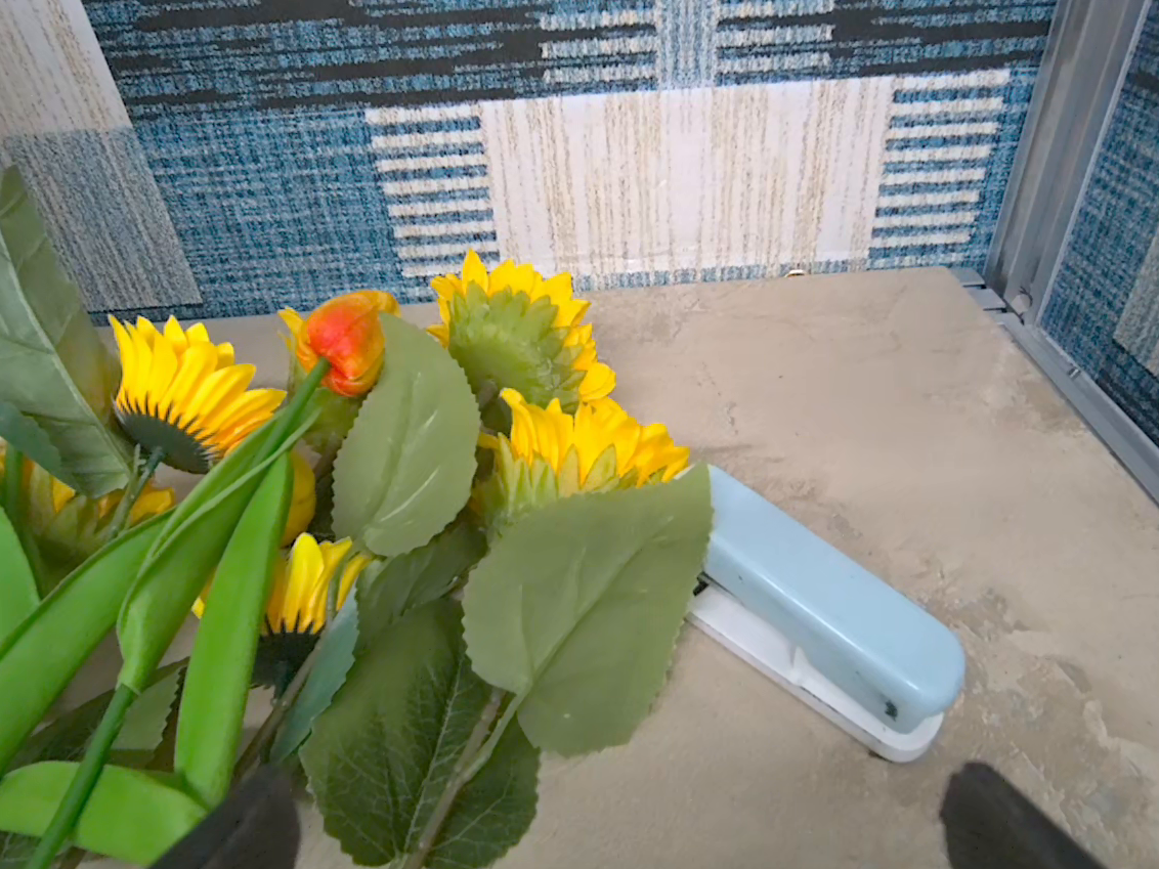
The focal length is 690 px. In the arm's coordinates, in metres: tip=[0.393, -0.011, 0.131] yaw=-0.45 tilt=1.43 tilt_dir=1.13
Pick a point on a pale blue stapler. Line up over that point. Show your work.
Pale blue stapler: at (832, 622)
Going straight down, the gripper lands: below the picture
Offset right in the picture ≈ 0.059 m
Offset up in the picture ≈ 0.091 m
Picture right, in the arm's axes = (cos(yaw), sin(yaw)) = (cos(-0.45), sin(-0.45)) = (0.900, -0.435)
Picture up, in the arm's axes = (-sin(yaw), cos(yaw)) = (0.435, 0.900)
Move = offset right · picture right + offset up · picture up = 0.059 · (0.900, -0.435) + 0.091 · (0.435, 0.900) = (0.093, 0.056) m
New position = tip + move = (0.393, -0.011) + (0.093, 0.056) = (0.486, 0.045) m
Length of the move = √(0.093² + 0.056²) = 0.109 m
Lined up before the move (within 0.02 m)? 0.109 ≥ 0.02, so no
